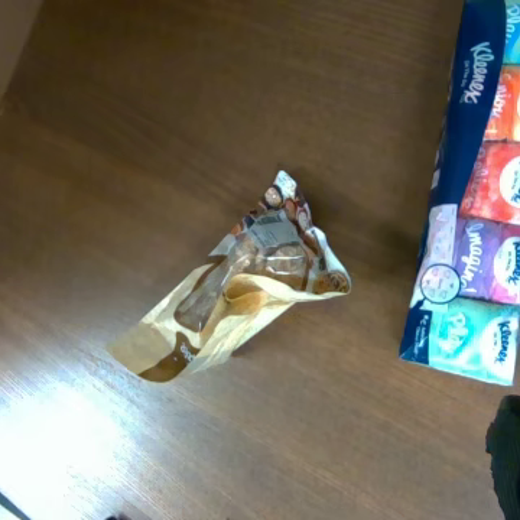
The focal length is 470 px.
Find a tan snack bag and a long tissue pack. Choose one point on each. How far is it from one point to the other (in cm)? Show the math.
Tan snack bag: pixel (272, 267), depth ≈ 36.8 cm
Long tissue pack: pixel (516, 38), depth ≈ 31.5 cm
Offset in the image plane ≈ 22.7 cm
Depth offset = 36.8 - 31.5 = 5.3 cm
Distance = sqrt(offset in the image plane^2 + depth offset^2) = sqrt(22.7^2 + 5.3^2) = 23.3 cm
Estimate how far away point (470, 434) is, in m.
0.356
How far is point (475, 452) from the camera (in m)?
0.354
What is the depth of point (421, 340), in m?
0.320
